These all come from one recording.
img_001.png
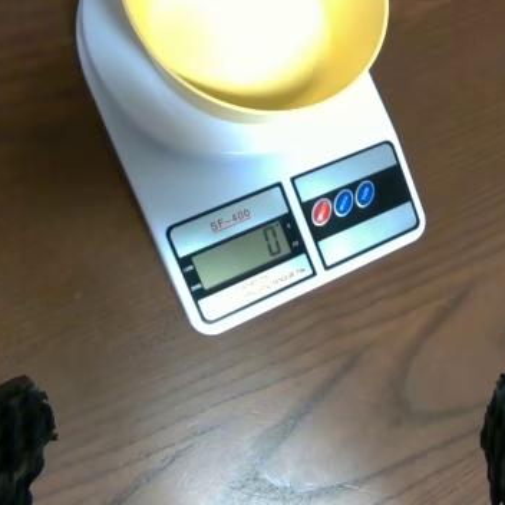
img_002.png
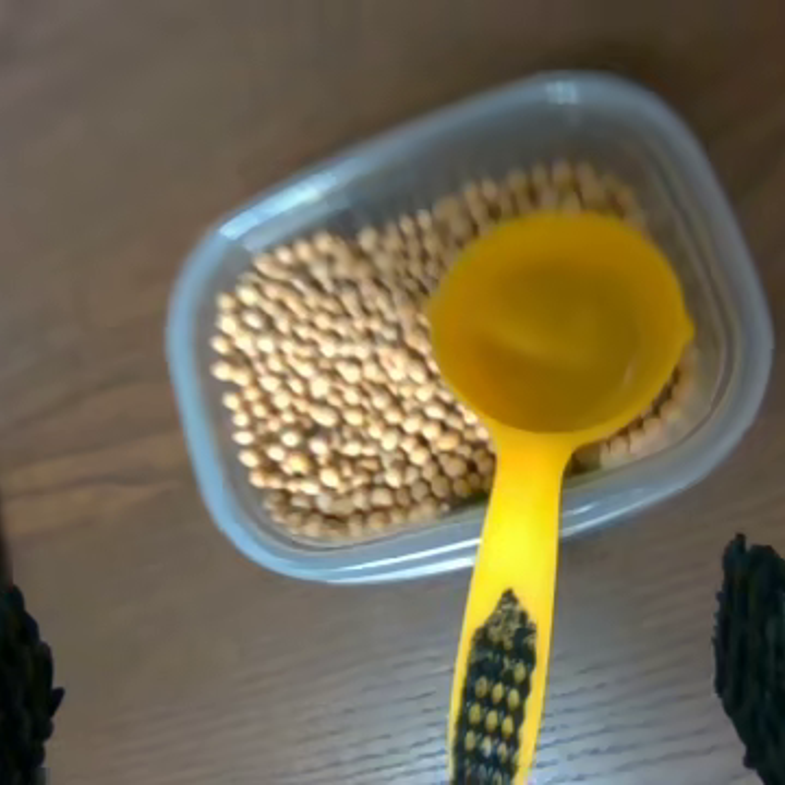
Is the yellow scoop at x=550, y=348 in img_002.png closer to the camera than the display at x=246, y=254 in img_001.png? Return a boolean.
True
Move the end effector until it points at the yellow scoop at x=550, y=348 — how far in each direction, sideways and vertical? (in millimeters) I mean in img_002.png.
Right: 53 mm, up: 1 mm
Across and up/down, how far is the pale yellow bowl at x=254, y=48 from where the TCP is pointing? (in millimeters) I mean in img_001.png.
Left: 8 mm, up: 59 mm
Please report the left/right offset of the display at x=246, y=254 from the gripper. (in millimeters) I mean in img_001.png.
Left: 13 mm
